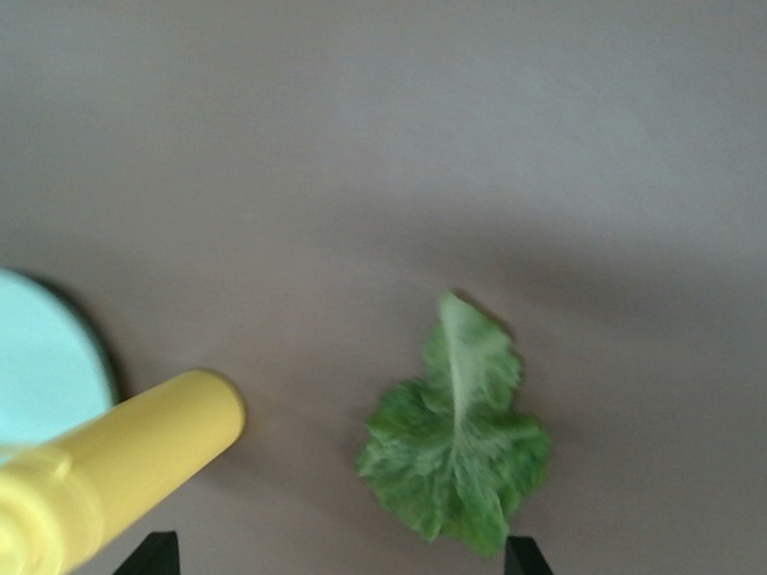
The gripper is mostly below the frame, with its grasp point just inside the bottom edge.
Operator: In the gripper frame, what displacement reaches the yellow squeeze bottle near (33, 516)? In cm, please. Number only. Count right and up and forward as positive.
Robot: [-15, -3, 9]
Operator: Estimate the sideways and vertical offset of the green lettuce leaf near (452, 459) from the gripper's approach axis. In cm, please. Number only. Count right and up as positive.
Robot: [6, -3]
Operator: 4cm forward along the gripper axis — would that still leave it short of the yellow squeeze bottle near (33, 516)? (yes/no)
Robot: Yes.
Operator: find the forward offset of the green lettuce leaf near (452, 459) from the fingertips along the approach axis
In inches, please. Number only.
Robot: 7
